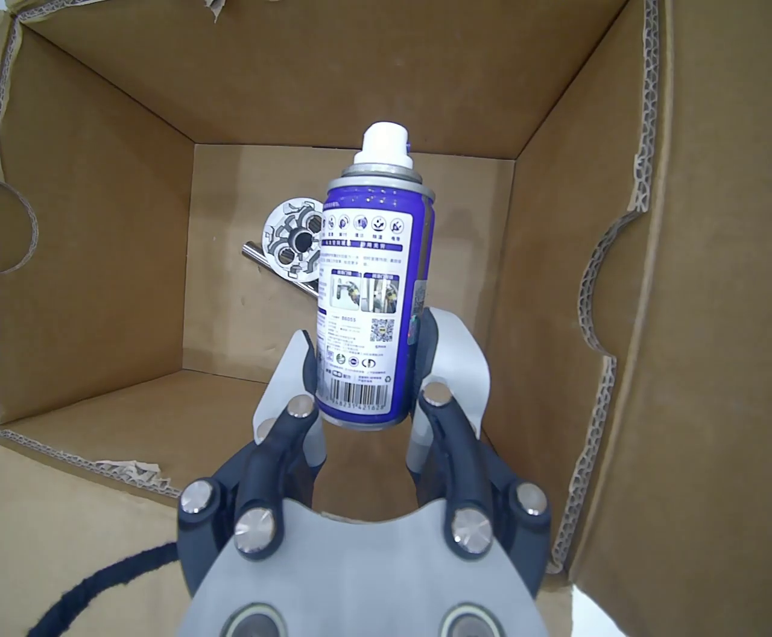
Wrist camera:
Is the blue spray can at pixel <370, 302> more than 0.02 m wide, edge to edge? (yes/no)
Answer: Yes
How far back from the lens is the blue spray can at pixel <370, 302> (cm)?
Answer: 9.8 cm
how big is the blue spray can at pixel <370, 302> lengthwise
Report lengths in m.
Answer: 0.111 m
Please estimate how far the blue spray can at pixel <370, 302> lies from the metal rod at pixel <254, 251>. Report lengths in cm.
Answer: 19.3 cm
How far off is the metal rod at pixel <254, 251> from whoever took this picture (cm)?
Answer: 25.1 cm
